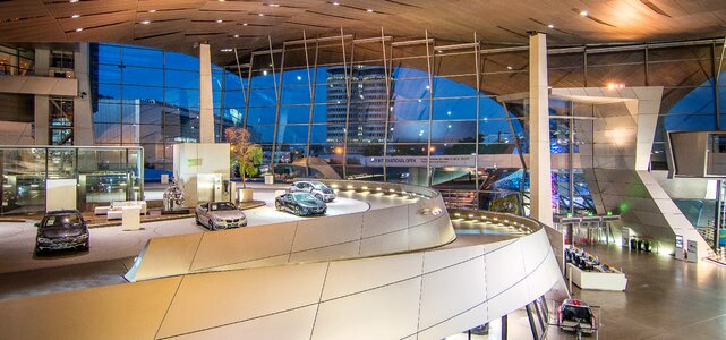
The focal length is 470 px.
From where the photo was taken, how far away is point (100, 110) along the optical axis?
34031mm

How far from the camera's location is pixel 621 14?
59.7 feet

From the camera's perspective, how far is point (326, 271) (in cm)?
718

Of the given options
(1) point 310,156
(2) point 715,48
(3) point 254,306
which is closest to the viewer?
(3) point 254,306

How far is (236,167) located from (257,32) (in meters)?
10.3

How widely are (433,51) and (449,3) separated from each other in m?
9.03

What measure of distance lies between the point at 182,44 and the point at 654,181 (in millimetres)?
27358

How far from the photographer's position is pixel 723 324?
1404 centimetres

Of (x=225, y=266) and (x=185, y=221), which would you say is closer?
(x=225, y=266)

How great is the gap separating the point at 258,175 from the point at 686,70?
90.0ft

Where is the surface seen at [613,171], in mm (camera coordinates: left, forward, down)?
(-13541, 25422, 92)

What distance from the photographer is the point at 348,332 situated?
7168mm

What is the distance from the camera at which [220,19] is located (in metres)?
21.9

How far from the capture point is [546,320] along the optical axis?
552 inches

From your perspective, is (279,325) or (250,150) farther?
(250,150)

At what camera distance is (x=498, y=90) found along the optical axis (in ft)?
87.1

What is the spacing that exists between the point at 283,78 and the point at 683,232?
83.9ft

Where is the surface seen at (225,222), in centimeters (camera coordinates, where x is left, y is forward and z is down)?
(418, 1434, 161)

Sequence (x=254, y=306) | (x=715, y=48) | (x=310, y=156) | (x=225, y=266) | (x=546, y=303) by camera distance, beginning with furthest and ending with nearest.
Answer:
(x=310, y=156) > (x=715, y=48) > (x=546, y=303) > (x=225, y=266) > (x=254, y=306)

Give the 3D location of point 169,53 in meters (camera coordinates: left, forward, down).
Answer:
(14.73, 35.75, -8.83)

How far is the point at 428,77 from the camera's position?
28.1 metres

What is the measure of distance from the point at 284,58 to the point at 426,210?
70.6 ft

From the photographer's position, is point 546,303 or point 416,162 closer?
point 546,303
